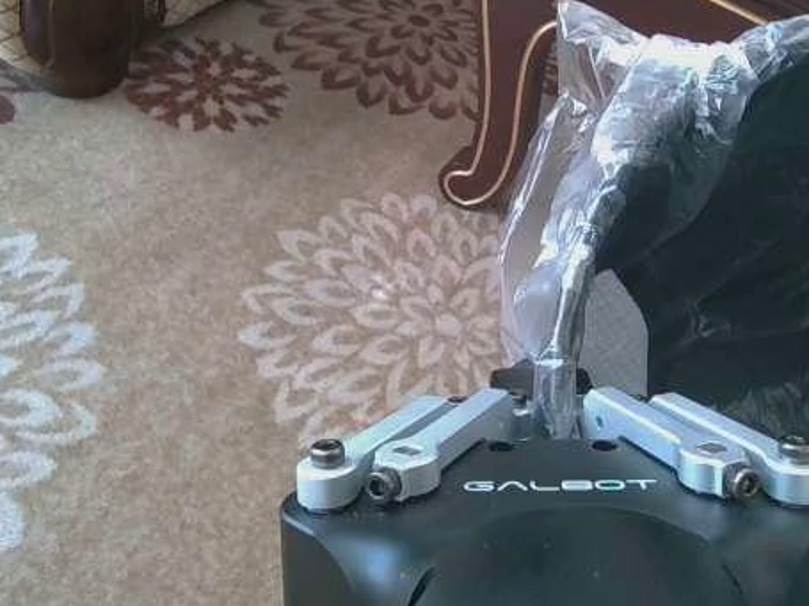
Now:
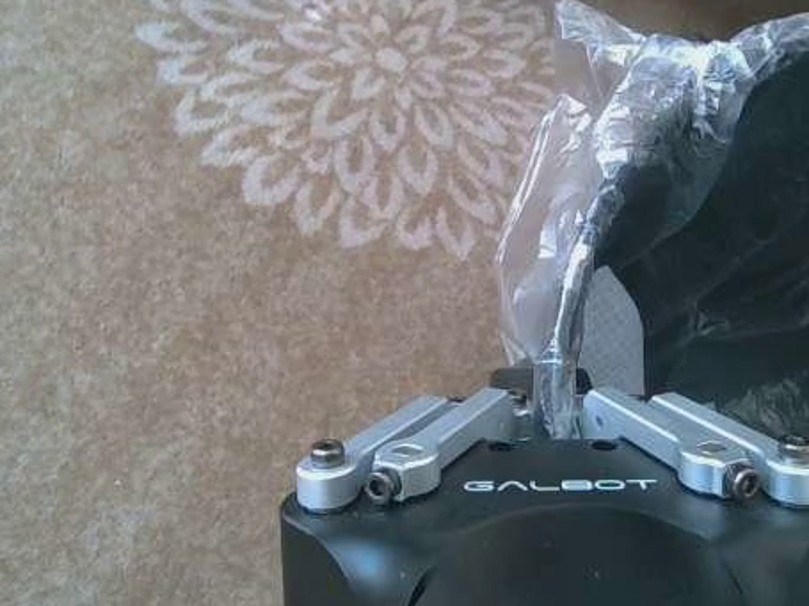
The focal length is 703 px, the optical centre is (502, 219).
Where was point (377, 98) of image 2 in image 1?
[440, 363]
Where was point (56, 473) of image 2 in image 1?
out of view
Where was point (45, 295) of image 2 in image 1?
[178, 594]
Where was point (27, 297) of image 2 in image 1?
[163, 597]
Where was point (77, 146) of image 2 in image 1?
[198, 447]
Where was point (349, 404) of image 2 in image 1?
out of view
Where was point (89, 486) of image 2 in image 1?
out of view
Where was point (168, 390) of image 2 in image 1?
out of view
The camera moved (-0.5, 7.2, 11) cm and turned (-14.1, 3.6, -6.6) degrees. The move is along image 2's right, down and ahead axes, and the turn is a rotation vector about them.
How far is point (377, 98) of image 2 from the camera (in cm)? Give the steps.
Same point in image 1: (440, 363)
Lens distortion: small
With the camera's turn undone = (440, 363) rotated by (14.1, -3.6, 6.6) degrees = (390, 178)
Parallax in y = 178 − 98 = 80 px
Pixels from centre = 178 − 219 = -41 px
Depth = (focal length × move down − pixels from centre × move ahead) ÷ parallax = (703 × 7.2 − (-41) × 11) ÷ 80 = (5061.6 − (-451)) ÷ 80 = 5512.6 ÷ 80 = 68.9 cm
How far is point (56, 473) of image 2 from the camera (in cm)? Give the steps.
Same point in image 1: out of view, so can't triangulate
Depth by eye ≈ 43.8 cm
